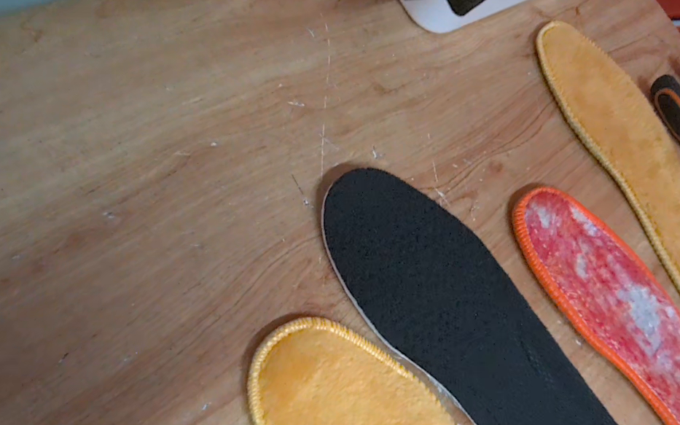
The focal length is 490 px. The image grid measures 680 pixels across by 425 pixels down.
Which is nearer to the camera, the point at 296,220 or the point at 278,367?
the point at 278,367

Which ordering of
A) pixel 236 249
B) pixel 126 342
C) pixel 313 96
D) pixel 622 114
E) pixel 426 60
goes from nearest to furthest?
pixel 126 342 < pixel 236 249 < pixel 313 96 < pixel 426 60 < pixel 622 114

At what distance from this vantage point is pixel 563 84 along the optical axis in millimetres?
339

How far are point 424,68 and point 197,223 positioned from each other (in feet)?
0.545

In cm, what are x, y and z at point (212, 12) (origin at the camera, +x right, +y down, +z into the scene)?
(-6.5, -9.4, 27.7)

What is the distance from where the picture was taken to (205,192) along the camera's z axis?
9.28 inches

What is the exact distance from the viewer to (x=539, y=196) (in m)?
0.291

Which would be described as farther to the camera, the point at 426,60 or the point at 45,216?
the point at 426,60

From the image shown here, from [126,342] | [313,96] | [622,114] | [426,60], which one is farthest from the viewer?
[622,114]

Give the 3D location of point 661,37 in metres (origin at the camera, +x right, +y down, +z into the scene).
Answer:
(0.267, -0.133, 0.411)

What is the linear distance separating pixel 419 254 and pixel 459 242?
0.026 m

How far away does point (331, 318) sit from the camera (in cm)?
23.0

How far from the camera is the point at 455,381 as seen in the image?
23.2 cm

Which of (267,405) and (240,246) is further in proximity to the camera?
(240,246)

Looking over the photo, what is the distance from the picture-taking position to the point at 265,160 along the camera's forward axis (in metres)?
0.252

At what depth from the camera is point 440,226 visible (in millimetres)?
262

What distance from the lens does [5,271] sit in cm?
19.7

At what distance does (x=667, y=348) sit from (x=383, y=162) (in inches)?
7.95

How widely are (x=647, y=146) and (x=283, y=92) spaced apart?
9.98 inches

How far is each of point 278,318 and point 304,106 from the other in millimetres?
110

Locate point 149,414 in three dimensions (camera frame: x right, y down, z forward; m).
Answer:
(-0.075, 0.075, 0.190)

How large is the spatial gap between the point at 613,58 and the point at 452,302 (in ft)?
0.821

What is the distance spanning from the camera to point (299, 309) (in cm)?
22.7
